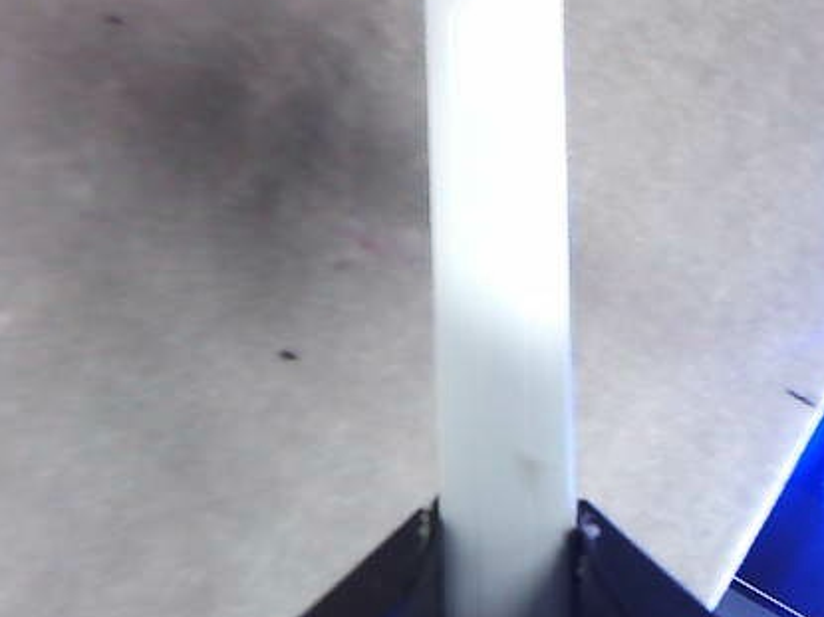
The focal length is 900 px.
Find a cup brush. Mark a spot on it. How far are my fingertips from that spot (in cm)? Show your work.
Where the fingertips would meet: pixel (514, 566), depth ≈ 12.3 cm
Cup brush: pixel (495, 270), depth ≈ 11.4 cm
Ahead = object depth - fingertip depth = 11.4 - 12.3 = -0.9 cm
Right of the fingertips ≈ -0.3 cm
Down from the fingertips ≈ -4.0 cm
Distance = √(ahead² + right² + down²) = √((-0.9)² + (-0.3)² + (-4.0)²) = 4.1 cm
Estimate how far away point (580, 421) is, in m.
0.279
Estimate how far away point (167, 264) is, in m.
0.290
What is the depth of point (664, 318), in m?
0.276
